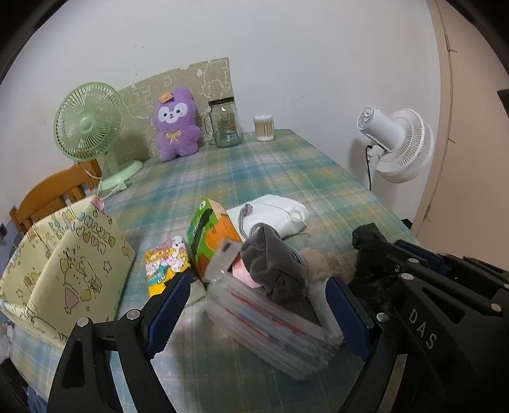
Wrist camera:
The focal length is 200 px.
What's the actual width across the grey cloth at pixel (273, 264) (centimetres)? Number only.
3.3
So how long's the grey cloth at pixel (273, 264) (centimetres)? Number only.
5.7
